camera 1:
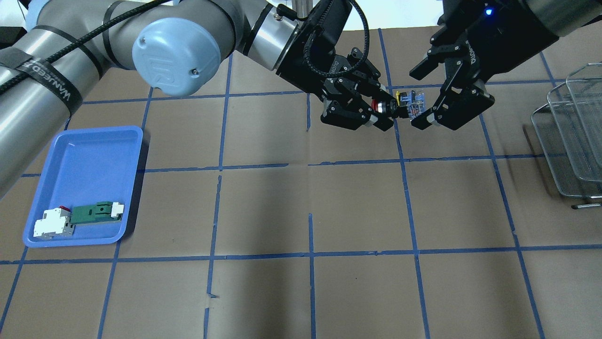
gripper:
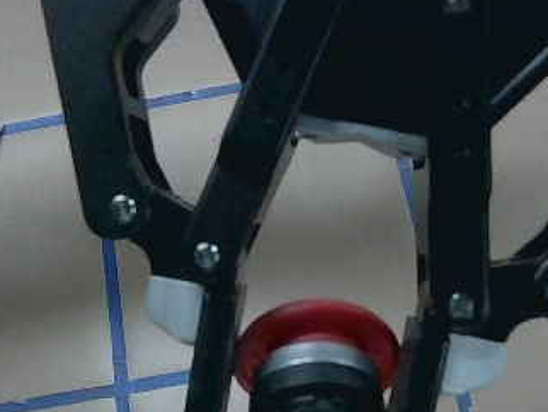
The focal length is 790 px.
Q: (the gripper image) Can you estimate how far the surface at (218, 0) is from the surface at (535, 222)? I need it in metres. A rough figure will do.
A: 0.45 metres.
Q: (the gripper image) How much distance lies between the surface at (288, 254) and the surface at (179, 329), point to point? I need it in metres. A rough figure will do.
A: 0.39 metres.
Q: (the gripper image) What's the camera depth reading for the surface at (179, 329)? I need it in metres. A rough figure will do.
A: 0.21 metres.
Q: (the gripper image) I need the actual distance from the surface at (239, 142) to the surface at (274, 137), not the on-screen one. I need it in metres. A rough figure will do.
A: 0.01 metres.
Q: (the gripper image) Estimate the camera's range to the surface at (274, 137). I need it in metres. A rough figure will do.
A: 0.19 metres.
